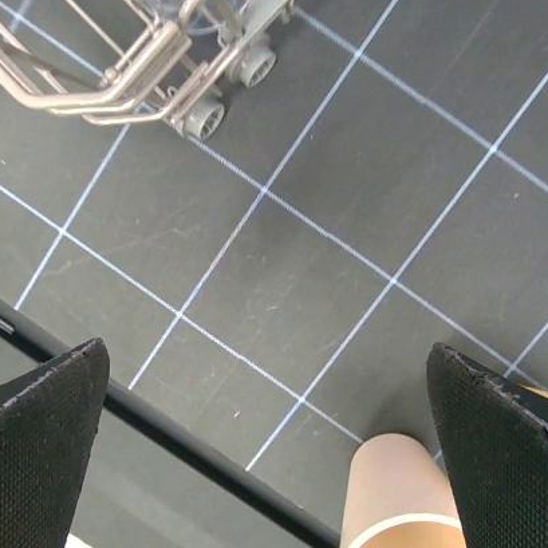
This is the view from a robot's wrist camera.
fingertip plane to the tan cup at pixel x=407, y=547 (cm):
0.8
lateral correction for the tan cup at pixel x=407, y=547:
right
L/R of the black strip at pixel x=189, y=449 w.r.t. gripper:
left
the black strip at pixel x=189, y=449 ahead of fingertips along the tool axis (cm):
8.2
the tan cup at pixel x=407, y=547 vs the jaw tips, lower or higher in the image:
lower
